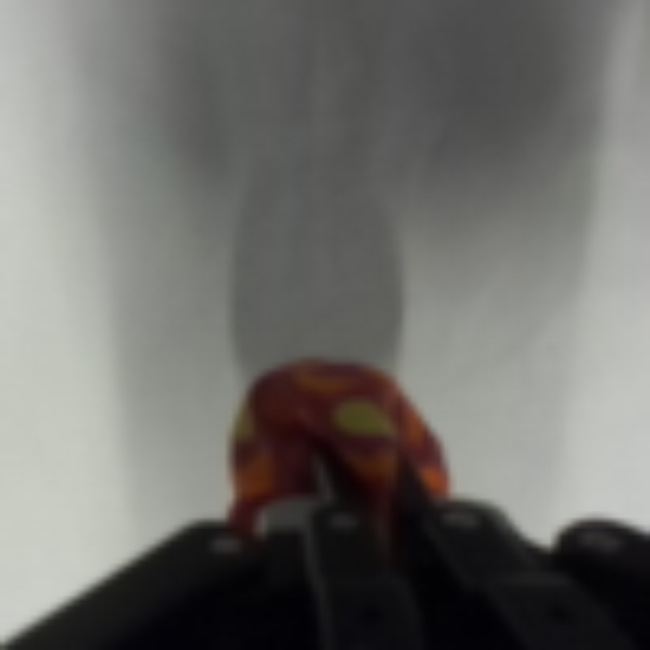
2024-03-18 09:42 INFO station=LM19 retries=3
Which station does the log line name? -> Station LM19
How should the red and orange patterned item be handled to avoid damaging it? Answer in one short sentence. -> Hold it with gentle, even pressure so it isn't torn or crushed.
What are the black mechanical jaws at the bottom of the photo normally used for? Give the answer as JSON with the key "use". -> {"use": "gripping and holding objects"}
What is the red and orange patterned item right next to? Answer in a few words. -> The black gripper fingers
How far is the spot @ [334, 425] from where the picture was taken? Reply in plain English. -> It's roughly 15.2cm from the lens.
